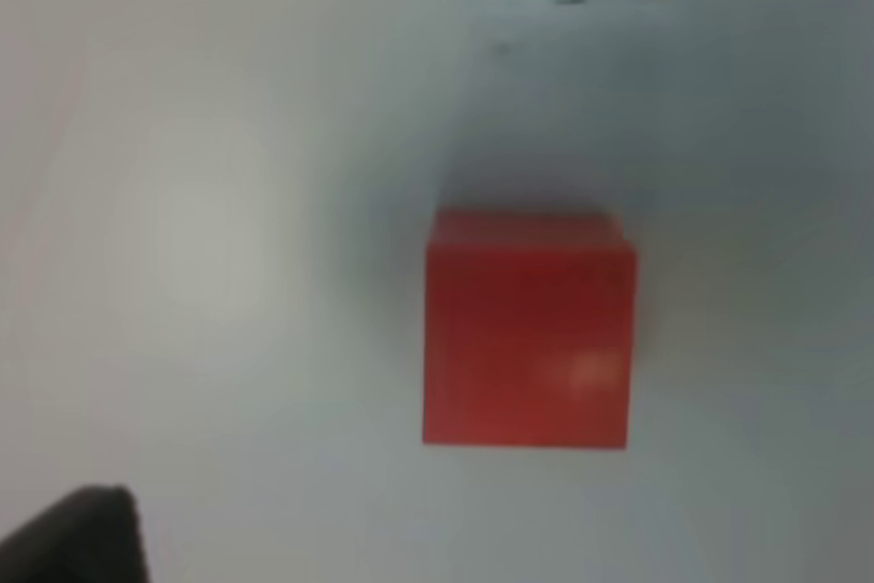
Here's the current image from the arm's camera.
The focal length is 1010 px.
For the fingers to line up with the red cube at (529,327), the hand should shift 0.001 m left.
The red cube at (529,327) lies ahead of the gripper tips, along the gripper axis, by 0.079 m.
